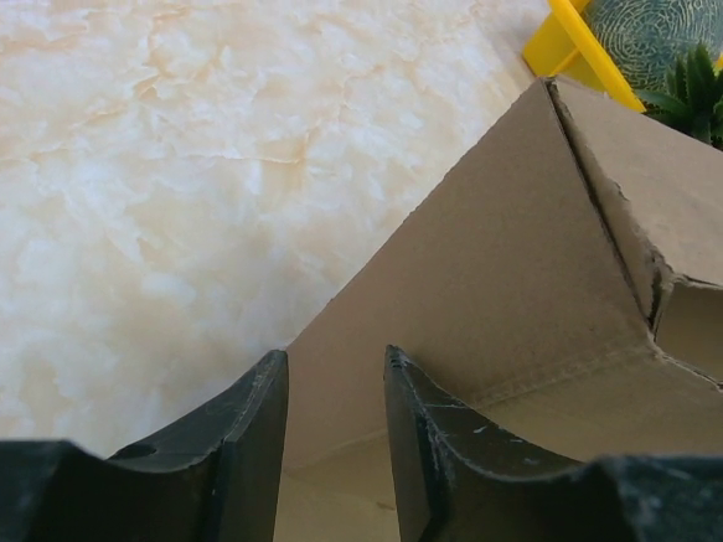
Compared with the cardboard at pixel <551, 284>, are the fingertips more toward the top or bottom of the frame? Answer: bottom
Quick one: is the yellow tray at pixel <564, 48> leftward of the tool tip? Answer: no
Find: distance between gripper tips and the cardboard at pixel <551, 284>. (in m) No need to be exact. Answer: 0.07
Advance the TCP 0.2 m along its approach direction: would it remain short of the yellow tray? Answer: yes
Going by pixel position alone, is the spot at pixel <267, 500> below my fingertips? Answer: yes
